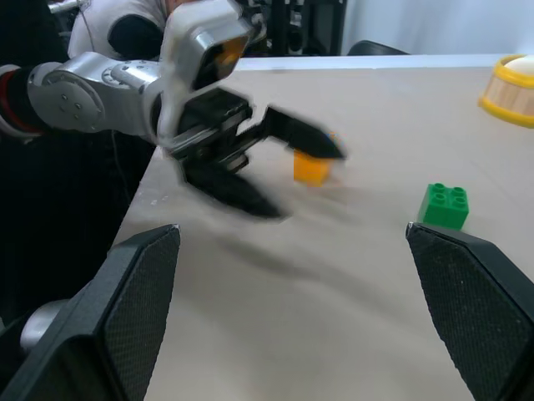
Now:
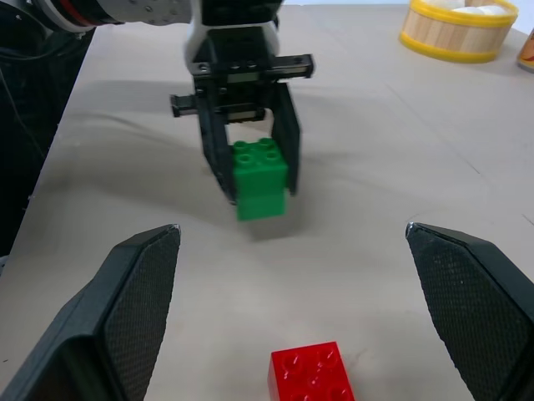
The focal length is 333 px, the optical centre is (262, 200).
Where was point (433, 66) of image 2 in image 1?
[520, 135]
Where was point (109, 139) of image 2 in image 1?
[187, 195]
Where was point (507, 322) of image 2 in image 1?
on the gripper
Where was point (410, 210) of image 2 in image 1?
hidden
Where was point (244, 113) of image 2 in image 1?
moved
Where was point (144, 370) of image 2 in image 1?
on the gripper
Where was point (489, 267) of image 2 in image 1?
on the gripper
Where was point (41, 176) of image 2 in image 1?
[125, 226]
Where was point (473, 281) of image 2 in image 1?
on the gripper
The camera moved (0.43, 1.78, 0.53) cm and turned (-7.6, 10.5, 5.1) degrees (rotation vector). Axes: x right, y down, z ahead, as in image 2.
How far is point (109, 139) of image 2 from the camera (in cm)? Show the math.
In image 1: (187, 195)
Lens distortion: small
Corrected for the turn = (187, 195) rotated by (7.6, -10.5, -5.1) degrees = (116, 159)
Shift in y = 159 - 139 = 20 px
Pixels from centre = 159 - 200 = -41 px
Depth = (focal length × move down - pixels from centre × move ahead) / shift = (333 × 1.78 - (-41) × 0.53) / 20 = (592.74 - (-21.73)) / 20 = 614.47 / 20 = 30.7 cm
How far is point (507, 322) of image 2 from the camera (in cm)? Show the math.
In image 1: it moves with the camera, so can't triangulate
Depth by eye ≈ 6.2 cm
